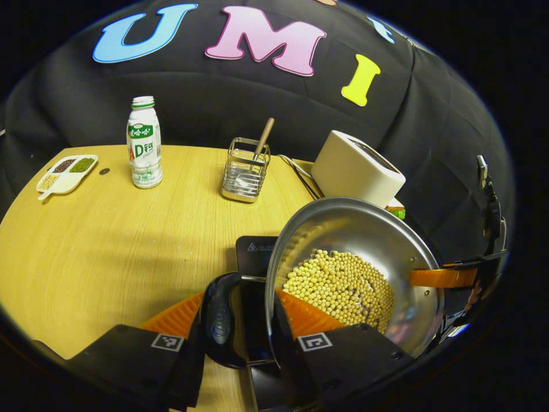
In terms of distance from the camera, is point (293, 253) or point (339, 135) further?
point (339, 135)

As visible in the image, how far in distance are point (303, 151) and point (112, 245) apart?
0.674 metres

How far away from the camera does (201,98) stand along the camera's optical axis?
1.370 ft

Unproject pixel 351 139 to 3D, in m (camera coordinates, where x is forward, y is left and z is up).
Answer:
(0.420, -0.210, 0.193)

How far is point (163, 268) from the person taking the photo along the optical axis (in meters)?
0.200

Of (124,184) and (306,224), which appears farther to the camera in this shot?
(124,184)

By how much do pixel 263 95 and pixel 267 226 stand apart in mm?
463

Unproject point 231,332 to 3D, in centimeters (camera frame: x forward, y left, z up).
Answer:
(8.1, 2.0, -8.4)

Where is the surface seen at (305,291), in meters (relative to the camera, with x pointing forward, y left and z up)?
(0.187, -0.040, -0.109)

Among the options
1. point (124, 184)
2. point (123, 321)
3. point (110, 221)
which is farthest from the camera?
point (124, 184)

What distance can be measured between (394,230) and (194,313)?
0.294 meters

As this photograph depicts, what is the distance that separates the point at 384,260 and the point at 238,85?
0.604 metres

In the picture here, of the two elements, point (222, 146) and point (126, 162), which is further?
point (222, 146)

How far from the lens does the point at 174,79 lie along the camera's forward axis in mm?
342

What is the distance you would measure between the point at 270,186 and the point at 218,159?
0.167m

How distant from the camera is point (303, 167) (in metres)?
0.568

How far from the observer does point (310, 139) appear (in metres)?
0.647

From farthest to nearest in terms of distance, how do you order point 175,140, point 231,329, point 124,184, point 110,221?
point 175,140
point 124,184
point 110,221
point 231,329

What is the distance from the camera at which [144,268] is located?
7.38 inches

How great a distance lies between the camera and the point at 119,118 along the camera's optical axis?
33.9 centimetres

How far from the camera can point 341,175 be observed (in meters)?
0.401

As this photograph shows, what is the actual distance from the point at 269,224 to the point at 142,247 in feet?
0.710

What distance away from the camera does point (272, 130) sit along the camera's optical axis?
57.2cm
